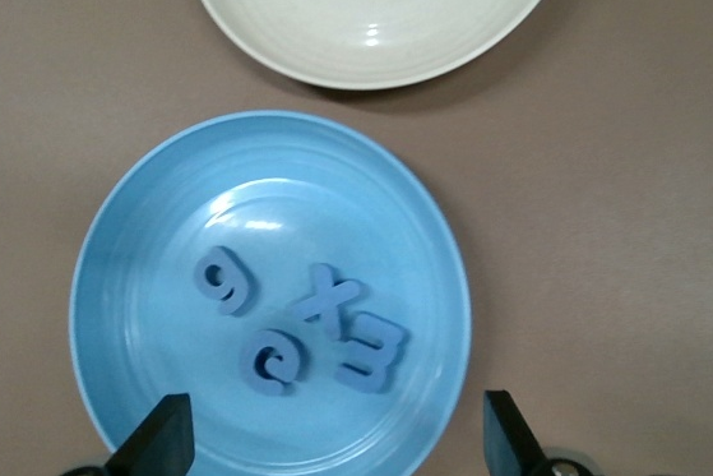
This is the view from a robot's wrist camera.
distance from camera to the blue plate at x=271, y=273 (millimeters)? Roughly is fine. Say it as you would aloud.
two hundred fifty-six millimetres

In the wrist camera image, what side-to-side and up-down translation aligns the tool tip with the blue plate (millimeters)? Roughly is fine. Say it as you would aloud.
left forty-one millimetres, then up twenty millimetres

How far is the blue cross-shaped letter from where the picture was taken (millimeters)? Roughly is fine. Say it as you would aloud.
two hundred forty-nine millimetres

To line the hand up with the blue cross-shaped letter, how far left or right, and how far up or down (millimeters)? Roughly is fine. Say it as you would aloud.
left twelve millimetres, then up seven millimetres

